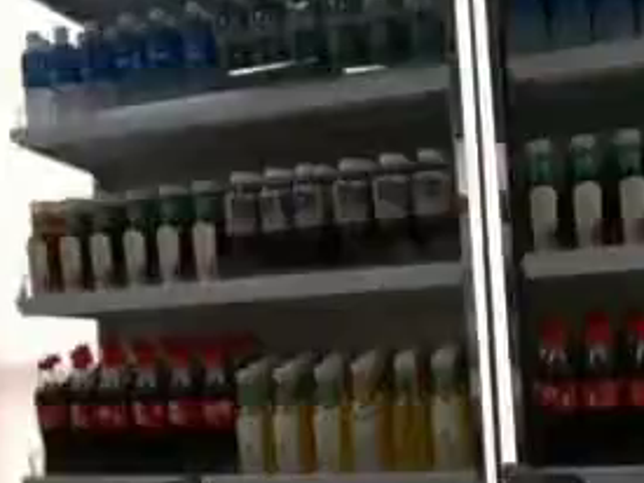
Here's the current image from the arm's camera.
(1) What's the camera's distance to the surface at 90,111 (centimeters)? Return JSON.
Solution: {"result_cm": 161.4}
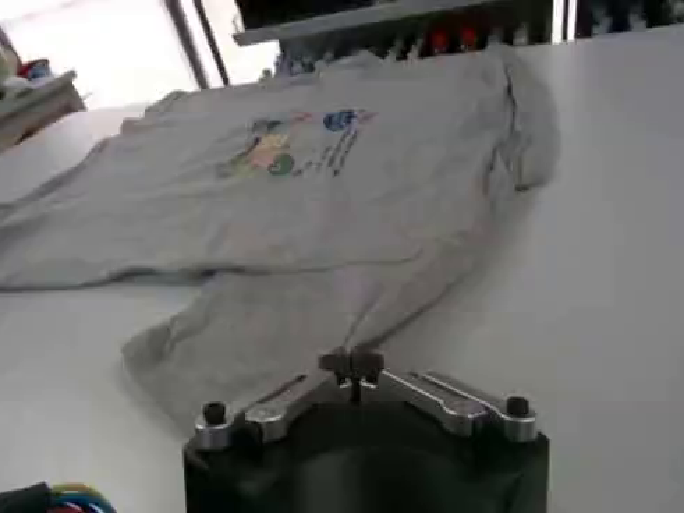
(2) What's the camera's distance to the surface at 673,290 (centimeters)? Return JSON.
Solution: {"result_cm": 23.3}
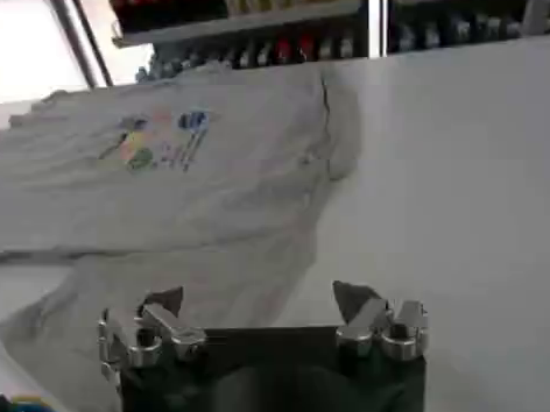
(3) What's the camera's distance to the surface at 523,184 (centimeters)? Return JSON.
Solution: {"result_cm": 31.2}
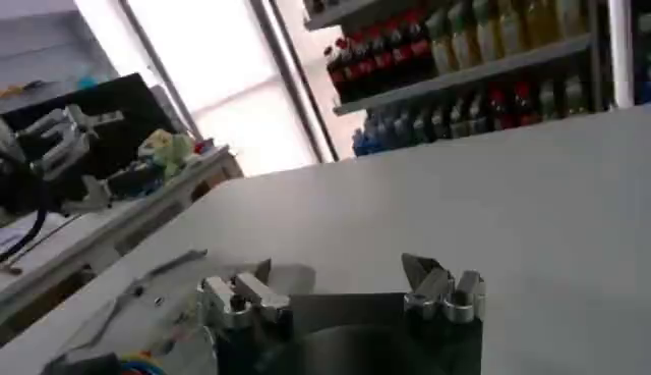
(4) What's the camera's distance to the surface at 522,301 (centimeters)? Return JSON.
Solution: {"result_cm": 23.6}
